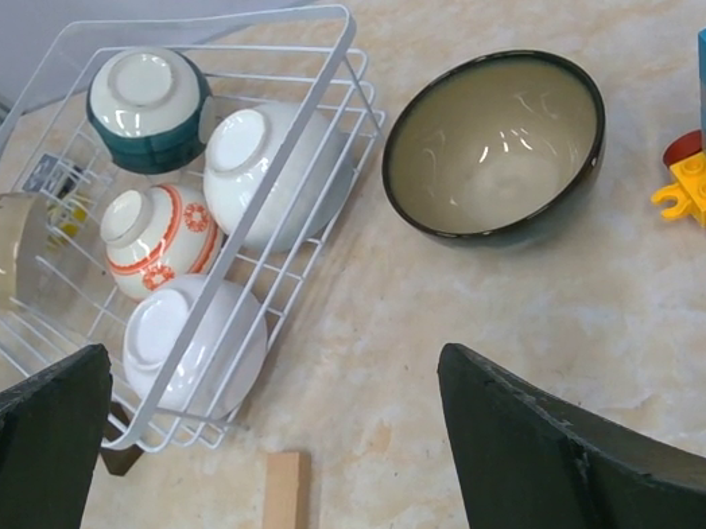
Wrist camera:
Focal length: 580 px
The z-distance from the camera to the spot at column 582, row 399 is 32.0 cm.
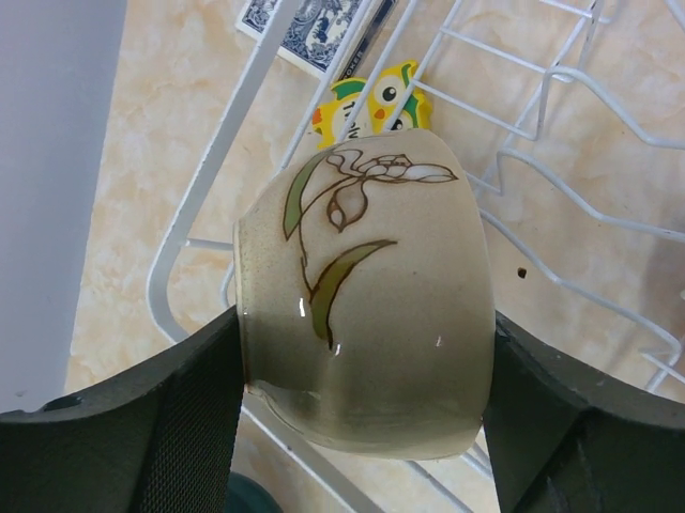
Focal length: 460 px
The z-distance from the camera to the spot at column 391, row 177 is 12.7 cm.
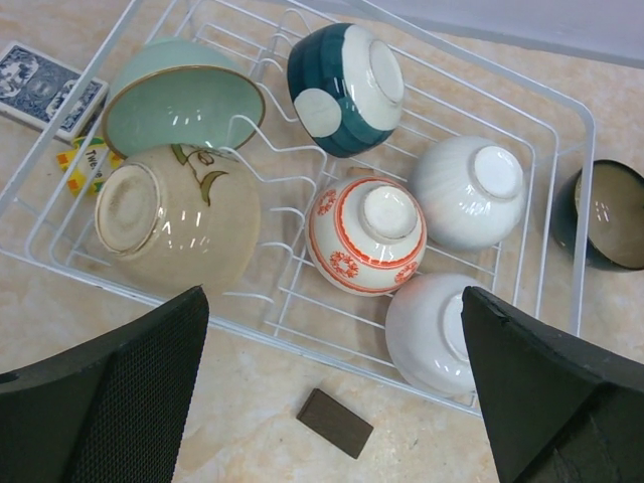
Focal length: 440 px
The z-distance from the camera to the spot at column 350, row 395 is 38.5 cm.
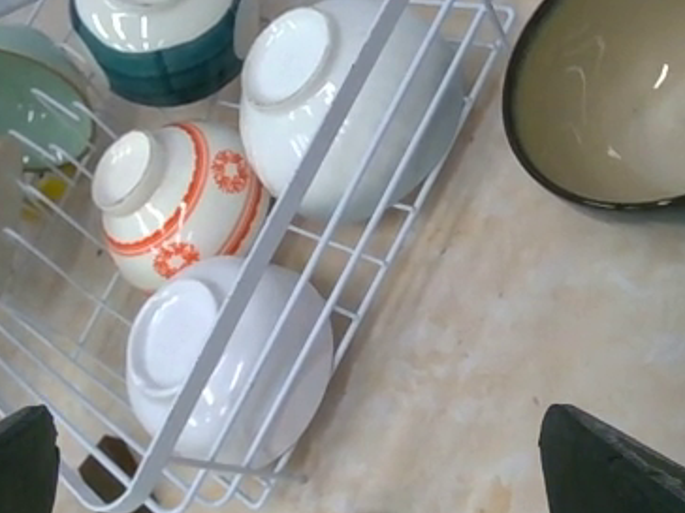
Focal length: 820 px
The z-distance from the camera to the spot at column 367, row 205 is 39.2 cm.
